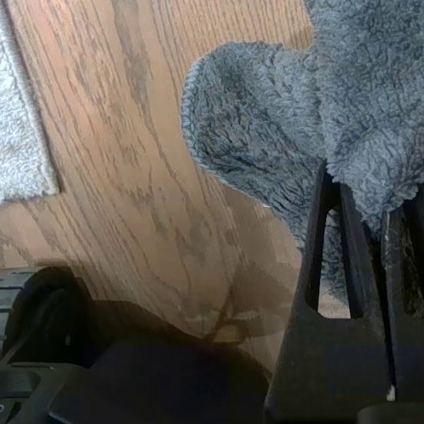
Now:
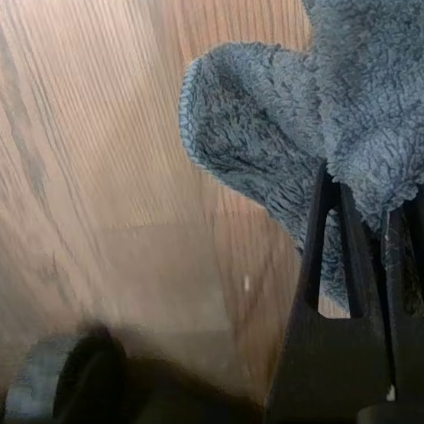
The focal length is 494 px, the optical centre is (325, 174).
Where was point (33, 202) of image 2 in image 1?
[134, 108]
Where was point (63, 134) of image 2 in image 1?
[176, 24]
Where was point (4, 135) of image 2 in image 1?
[108, 26]
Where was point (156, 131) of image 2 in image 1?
[283, 20]
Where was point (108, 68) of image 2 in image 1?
out of view
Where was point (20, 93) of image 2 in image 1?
out of view
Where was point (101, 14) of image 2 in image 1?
out of view
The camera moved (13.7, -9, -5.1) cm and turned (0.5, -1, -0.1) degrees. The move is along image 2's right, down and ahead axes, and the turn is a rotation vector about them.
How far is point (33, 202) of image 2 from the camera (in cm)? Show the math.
Match in image 1: (134, 108)
Lens distortion: small
Corrected for the turn = (134, 108) rotated by (-0.5, 1, 0.1) degrees = (144, 112)
Disparity in x = 144 - 33 = 111 px
Pixels from centre = 144 - 325 = -181 px
Depth = (focal length * move right - pixels from centre * move ahead) / disparity = (494 * 13.7 - (-181) * (-5.1)) / 111 = (6767.8 - 923.1) / 111 = 5844.7 / 111 = 52.7 cm
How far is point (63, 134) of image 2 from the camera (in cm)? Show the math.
Match in image 1: (176, 24)
Lens distortion: small
Corrected for the turn = (176, 24) rotated by (-0.5, 1, 0.1) degrees = (186, 29)
Disparity in x = 186 - 63 = 123 px
Pixels from centre = 186 - 325 = -139 px
Depth = (focal length * move right - pixels from centre * move ahead) / disparity = (494 * 13.7 - (-139) * (-5.1)) / 123 = (6767.8 - 708.9) / 123 = 6058.9 / 123 = 49.3 cm
